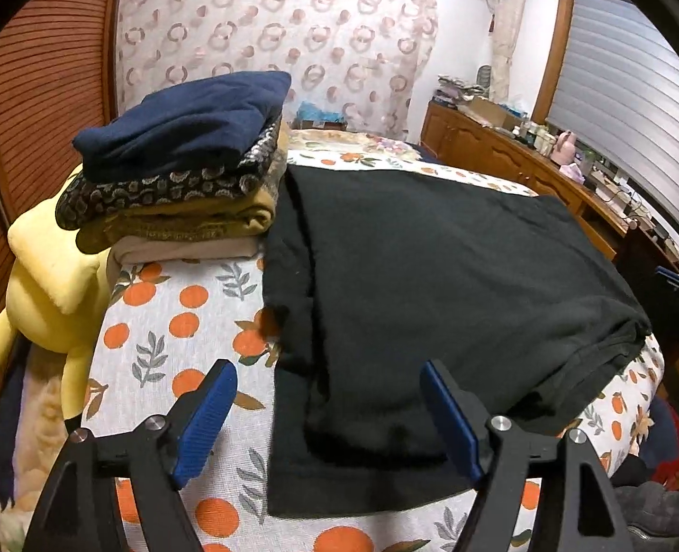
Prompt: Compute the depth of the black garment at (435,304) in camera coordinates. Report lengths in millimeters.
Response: Looks like 176 millimeters.

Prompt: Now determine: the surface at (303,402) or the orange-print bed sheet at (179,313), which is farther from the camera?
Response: The orange-print bed sheet at (179,313) is farther.

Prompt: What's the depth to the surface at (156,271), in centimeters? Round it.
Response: Maybe 18 centimeters.

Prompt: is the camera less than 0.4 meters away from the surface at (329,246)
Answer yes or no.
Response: yes

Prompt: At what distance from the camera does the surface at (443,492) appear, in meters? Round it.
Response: It's 0.10 meters away.

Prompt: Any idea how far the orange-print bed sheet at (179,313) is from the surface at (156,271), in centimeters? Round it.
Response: About 5 centimeters.

